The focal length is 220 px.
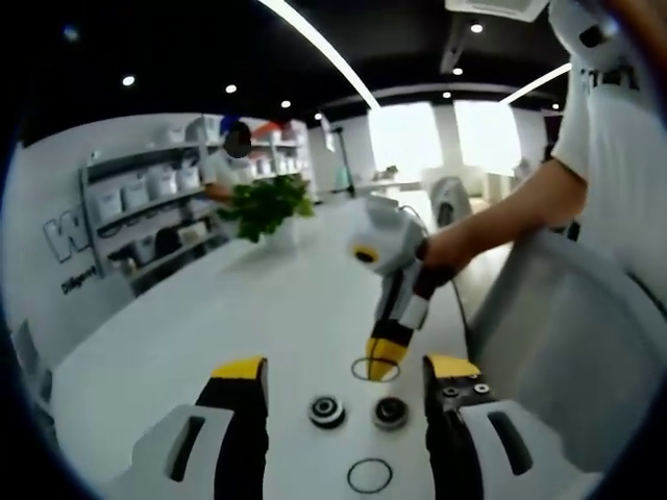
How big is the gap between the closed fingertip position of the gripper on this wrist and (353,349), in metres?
0.226

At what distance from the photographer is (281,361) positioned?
318 millimetres

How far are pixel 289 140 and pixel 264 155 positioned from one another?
2.370 feet

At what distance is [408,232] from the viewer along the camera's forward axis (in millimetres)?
222

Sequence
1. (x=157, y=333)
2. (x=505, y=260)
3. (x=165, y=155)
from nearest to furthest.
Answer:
(x=505, y=260) < (x=157, y=333) < (x=165, y=155)

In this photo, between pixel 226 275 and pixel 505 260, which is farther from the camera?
pixel 226 275

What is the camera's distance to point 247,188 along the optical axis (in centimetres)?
79.6

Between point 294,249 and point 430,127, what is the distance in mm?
4714

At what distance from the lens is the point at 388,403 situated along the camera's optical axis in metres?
0.205

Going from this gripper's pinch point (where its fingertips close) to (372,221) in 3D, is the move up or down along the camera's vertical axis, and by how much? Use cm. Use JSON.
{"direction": "up", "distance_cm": 9.5}

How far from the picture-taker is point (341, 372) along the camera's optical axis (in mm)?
284

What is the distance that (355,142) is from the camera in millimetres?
4650

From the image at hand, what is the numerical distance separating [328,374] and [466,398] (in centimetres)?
25.8

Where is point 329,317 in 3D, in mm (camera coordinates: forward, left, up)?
(415, 21, -117)

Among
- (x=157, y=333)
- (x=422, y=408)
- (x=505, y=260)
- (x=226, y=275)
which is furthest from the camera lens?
(x=226, y=275)

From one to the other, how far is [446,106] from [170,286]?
5.454 m

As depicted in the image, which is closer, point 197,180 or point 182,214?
point 197,180

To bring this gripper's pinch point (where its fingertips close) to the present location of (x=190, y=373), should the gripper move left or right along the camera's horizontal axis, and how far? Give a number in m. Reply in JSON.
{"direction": "left", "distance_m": 0.279}

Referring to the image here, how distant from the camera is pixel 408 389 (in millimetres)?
234

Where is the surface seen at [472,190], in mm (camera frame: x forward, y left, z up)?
(4143, -2923, 1459)

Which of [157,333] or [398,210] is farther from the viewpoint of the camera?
[157,333]

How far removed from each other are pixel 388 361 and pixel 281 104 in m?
4.486

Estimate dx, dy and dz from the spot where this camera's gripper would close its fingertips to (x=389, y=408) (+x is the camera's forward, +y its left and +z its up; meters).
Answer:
(0.082, -0.050, -0.109)

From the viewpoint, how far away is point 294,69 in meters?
2.630

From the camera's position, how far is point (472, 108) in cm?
341.9

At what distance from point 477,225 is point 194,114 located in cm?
347.9

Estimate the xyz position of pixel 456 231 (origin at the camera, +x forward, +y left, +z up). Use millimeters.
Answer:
(243, -142, 29)
